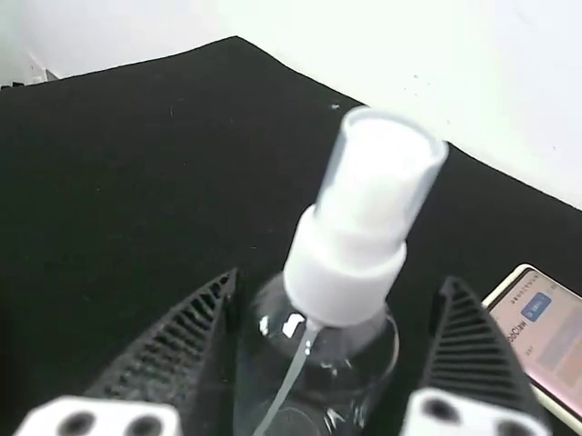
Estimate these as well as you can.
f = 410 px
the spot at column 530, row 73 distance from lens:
31.5 centimetres
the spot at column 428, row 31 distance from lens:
35.7 centimetres
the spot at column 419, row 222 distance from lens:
26.3 centimetres
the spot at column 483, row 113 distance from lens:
34.9 centimetres
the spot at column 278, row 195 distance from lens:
26.9 centimetres
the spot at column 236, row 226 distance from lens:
24.4 centimetres
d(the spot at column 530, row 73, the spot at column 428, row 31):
9.1 centimetres
